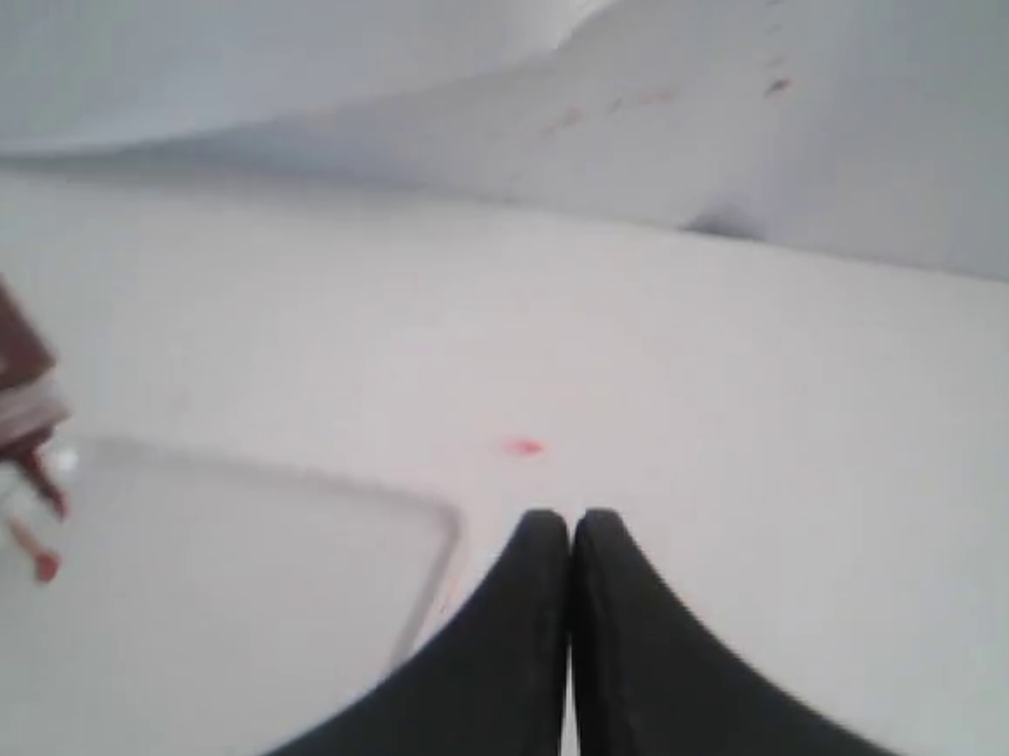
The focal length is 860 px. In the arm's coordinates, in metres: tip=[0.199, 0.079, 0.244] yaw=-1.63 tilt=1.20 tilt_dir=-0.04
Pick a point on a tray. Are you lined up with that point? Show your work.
Tray: at (264, 640)
Spot straight below the gripper: below the image
Error right in the image ≈ -0.147 m
Error up in the image ≈ 0.160 m
Image right, in the arm's axes = (cos(yaw), sin(yaw)) = (cos(-1.63), sin(-1.63)) = (-0.059, -0.998)
Image up, in the arm's axes = (-sin(yaw), cos(yaw)) = (0.998, -0.059)
Move = error right × image right + error up × image up = -0.147 × (-0.059, -0.998) + 0.160 × (0.998, -0.059) = (0.168, 0.137) m
Target = tip + move = (0.199, 0.079) + (0.168, 0.137) = (0.367, 0.216) m
Length of the move = √(0.168² + 0.137²) = 0.217 m
Lined up (within 0.02 m)? 0.217 ≥ 0.02, so no
